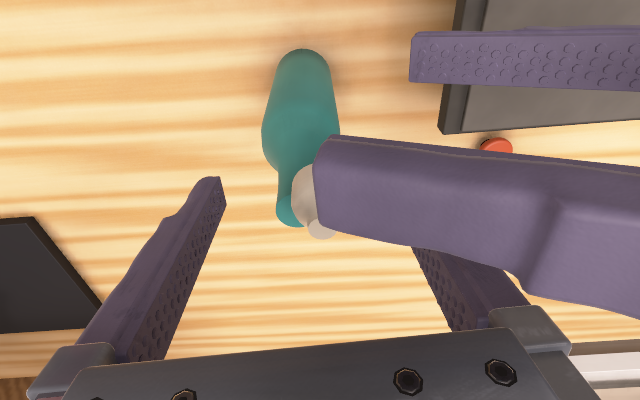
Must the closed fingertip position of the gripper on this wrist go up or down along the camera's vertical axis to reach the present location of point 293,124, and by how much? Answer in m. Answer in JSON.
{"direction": "up", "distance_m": 0.045}

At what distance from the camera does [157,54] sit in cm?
37.4

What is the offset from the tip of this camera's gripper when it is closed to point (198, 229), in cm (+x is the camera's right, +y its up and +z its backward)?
(-3.9, -2.0, 4.0)

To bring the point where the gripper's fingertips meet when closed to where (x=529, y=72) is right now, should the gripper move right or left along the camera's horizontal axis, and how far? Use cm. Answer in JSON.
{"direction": "right", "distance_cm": 8.1}

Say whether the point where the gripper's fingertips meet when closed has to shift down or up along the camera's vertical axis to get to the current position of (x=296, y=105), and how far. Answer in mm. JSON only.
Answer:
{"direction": "up", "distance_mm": 62}

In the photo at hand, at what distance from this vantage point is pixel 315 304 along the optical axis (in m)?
0.67

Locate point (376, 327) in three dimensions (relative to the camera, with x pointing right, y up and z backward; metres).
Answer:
(0.124, -0.281, -0.726)

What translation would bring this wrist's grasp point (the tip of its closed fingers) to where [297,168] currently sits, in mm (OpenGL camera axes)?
(-6, 11, -40)

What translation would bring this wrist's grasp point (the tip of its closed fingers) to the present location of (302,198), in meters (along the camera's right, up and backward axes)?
(0.000, -0.008, 0.007)

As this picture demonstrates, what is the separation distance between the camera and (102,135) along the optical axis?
432 millimetres

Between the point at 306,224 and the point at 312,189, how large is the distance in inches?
0.77

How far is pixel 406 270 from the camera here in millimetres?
612

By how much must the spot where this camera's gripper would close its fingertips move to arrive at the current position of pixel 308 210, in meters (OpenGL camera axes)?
(0.003, -0.014, 0.008)

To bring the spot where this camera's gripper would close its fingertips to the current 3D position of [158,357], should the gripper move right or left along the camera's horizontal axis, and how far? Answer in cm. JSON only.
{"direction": "left", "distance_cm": 3.5}

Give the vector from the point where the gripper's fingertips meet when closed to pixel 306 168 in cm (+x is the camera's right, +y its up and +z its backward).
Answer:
(0.1, 0.8, -0.5)

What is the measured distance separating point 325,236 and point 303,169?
1.50 inches

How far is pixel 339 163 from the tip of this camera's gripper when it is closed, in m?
0.11

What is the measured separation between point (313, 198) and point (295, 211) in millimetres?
14

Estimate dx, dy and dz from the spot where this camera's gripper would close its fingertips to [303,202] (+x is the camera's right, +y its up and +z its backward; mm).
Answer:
(0, -10, 7)

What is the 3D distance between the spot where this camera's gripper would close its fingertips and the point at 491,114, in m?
0.23
